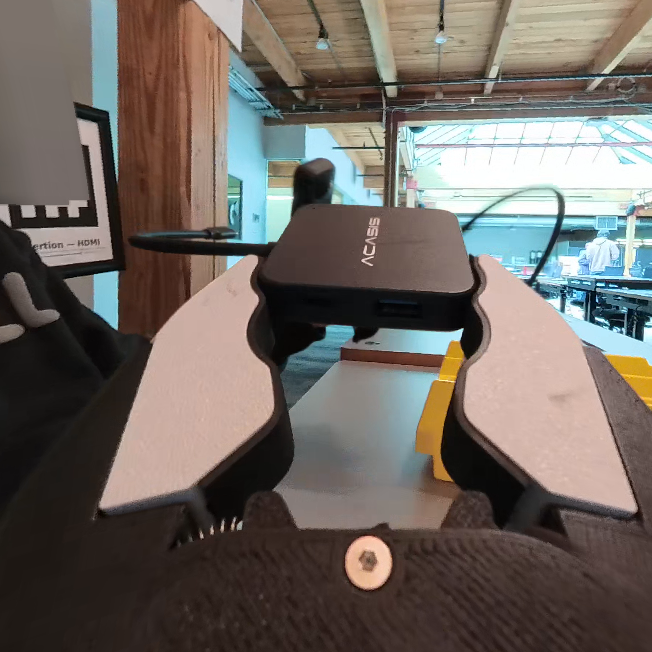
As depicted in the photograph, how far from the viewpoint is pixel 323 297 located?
11.1 cm

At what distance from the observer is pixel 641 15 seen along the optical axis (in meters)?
3.100

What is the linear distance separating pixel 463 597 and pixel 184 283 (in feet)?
2.996

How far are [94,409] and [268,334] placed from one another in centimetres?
4.1

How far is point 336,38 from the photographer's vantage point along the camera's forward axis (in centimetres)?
411.8

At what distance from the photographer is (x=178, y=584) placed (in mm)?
54

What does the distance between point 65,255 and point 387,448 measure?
0.671 m

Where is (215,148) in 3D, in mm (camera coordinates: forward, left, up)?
(938, 257, 426)

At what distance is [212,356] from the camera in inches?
3.56

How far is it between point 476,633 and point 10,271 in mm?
469

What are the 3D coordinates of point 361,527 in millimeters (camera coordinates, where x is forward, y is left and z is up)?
(336, -30, -156)

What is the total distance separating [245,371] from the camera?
0.086 meters

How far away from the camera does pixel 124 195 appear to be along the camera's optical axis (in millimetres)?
900

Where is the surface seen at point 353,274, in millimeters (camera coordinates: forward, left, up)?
(112, -8, 15)

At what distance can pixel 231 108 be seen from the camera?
183.62 inches

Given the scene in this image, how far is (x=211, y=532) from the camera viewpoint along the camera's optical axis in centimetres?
7.2
